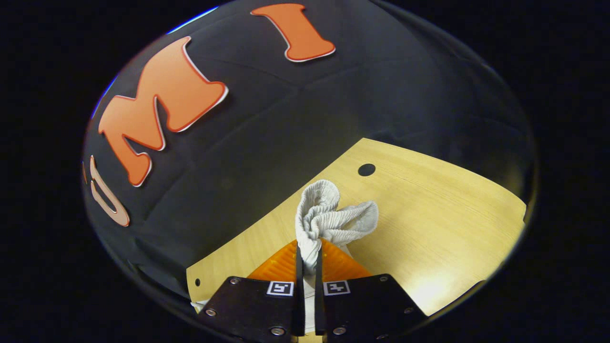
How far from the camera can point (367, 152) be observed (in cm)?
39.3

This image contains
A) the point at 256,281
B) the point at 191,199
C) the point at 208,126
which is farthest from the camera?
the point at 191,199

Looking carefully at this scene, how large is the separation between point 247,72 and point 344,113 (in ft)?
1.107

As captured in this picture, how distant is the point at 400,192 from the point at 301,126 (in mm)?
326

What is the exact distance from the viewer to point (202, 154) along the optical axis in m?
0.324

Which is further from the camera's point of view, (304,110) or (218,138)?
(304,110)

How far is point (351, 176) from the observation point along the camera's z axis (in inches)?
13.65

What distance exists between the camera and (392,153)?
1.095 feet

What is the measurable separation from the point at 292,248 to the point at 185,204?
449 millimetres

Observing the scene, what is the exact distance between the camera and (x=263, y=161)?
16.73 inches

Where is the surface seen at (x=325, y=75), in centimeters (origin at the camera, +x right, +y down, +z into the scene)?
(5.9, -33.6, 35.5)

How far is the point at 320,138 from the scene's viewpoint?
47.2cm

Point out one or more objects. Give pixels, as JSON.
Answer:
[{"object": "waist", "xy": [329, 219]}]

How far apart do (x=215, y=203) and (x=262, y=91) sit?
38.9cm

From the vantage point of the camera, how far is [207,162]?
1.121 feet

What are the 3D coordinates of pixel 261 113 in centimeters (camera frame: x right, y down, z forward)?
(-11.3, -17.8, 34.7)

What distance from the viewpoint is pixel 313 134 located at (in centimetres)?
45.7

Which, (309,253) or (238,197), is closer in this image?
(309,253)
